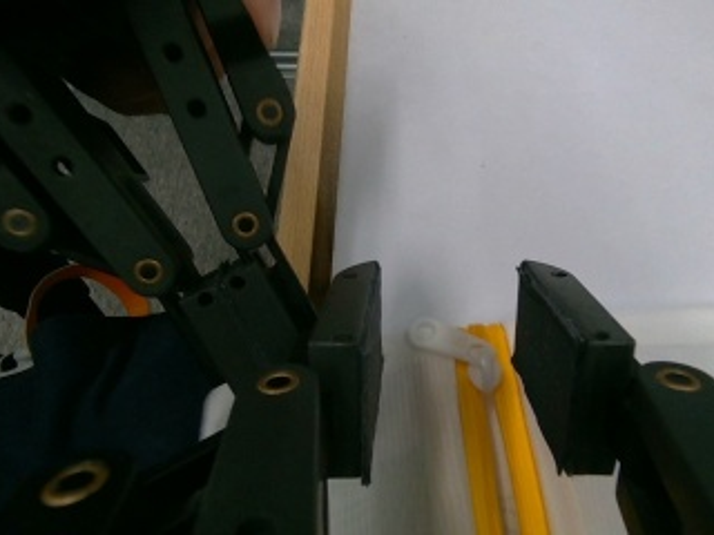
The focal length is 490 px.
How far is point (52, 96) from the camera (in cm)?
8.7
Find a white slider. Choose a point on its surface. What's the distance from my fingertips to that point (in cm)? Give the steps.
Where the fingertips would meet: pixel (448, 295), depth ≈ 11.2 cm
White slider: pixel (436, 337), depth ≈ 12.7 cm
Ahead = object depth - fingertip depth = 12.7 - 11.2 = 1.5 cm
Right of the fingertips ≈ -0.2 cm
Down from the fingertips ≈ 1.2 cm
Straight-line distance = √(ahead² + right² + down²) = √(1.5² + (-0.2)² + 1.2²) = 1.9 cm
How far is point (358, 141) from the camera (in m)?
0.16
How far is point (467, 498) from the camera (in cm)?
11.2
